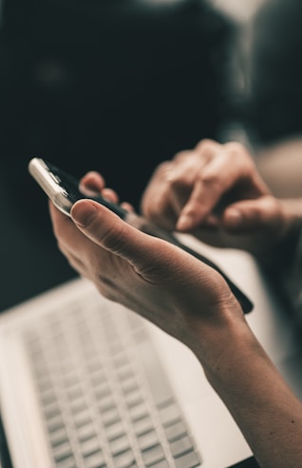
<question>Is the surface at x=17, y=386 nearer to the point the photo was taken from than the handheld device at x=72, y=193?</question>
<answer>no</answer>
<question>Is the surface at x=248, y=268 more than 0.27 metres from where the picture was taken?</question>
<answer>yes</answer>
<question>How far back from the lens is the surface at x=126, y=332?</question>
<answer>54.6 centimetres</answer>
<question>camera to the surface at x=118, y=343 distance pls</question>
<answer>54.0 centimetres</answer>
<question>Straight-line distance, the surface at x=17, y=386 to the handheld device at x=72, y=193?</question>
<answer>17.0 centimetres</answer>
